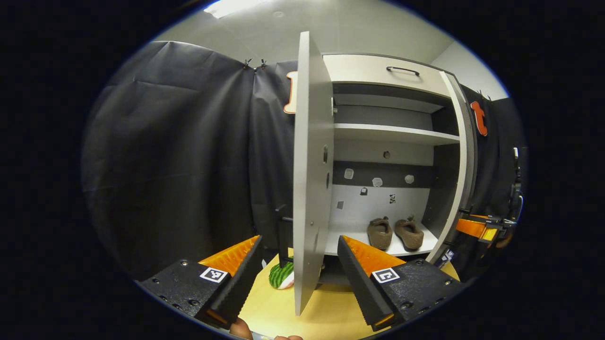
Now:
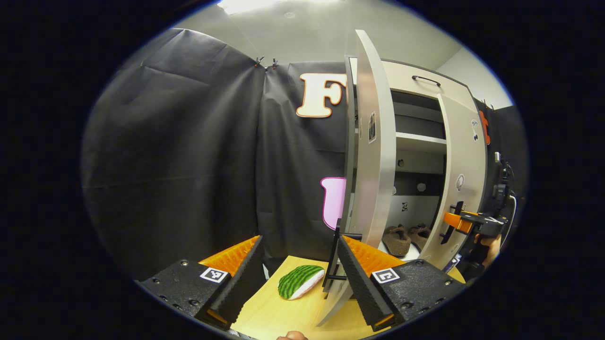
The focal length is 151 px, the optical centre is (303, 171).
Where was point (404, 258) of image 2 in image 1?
[388, 251]
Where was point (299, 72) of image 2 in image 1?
[286, 71]
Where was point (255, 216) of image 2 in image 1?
[250, 209]
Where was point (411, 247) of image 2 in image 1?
[394, 240]
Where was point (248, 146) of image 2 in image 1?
[240, 144]
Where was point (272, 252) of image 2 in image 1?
[266, 243]
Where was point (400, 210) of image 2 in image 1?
[387, 202]
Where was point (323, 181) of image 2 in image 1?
hidden
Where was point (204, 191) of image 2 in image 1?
[201, 187]
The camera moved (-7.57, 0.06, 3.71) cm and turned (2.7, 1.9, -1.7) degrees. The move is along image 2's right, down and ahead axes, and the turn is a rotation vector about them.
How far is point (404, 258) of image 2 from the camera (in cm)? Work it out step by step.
Match in image 1: (388, 251)
Lens distortion: too large to triangulate
Depth: about 35.0 cm
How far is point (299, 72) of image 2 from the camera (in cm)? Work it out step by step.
Match in image 1: (286, 71)
Lens distortion: too large to triangulate
Depth: about 64.0 cm
